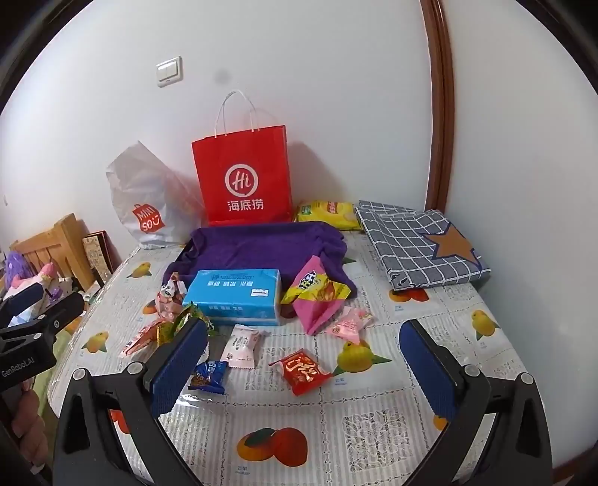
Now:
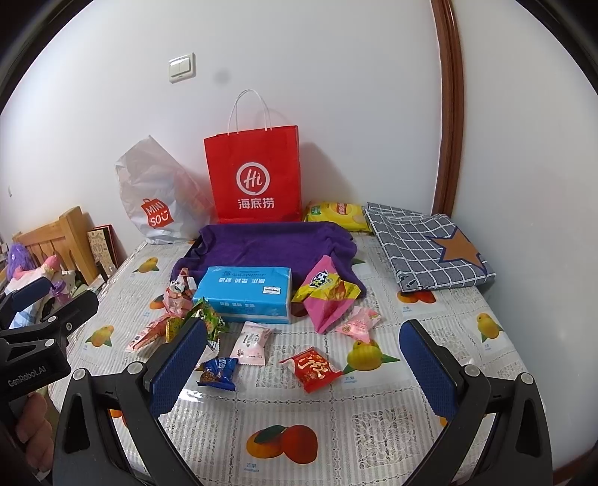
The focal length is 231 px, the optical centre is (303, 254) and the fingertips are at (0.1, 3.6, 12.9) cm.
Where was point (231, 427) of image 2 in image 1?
[222, 430]
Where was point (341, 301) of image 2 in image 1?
[331, 302]
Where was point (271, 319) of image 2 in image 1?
[260, 321]
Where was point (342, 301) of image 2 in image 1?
[331, 302]
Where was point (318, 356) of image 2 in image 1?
[306, 359]
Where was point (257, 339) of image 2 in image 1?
[246, 342]
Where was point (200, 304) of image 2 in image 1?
[189, 309]
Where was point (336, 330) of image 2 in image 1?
[326, 331]
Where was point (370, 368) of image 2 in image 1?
[360, 369]
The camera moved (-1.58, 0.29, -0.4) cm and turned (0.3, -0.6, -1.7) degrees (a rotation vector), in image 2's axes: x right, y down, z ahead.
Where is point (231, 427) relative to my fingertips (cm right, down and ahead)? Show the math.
In image 1: (222, 430)
Lens distortion: too large to triangulate
Depth ≈ 21.3 cm
Right of the camera ≈ -8.8 cm
Down from the camera ≈ 21.1 cm
From the fingertips = (right, down, depth) - fingertips = (-8.8, 21.1, 21.3) - (0.1, 3.6, 12.9) = (-8.9, 17.5, 8.4) cm
Would closing now pinch that exact spot? no
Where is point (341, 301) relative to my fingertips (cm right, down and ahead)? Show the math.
In image 1: (331, 302)
Lens distortion: small
Corrected for the turn = (331, 302) rotated by (-0.3, 0.6, 1.7) degrees = (332, 304)
Shift in x = 332 - 341 = -9 px, too small to triangulate
Depth ≈ 36.6 cm
Right of the camera ≈ 6.2 cm
Down from the camera ≈ 7.6 cm
From the fingertips = (right, down, depth) - fingertips = (6.2, 7.6, 36.6) - (0.1, 3.6, 12.9) = (6.1, 4.0, 23.7) cm
Would closing now pinch that exact spot? no
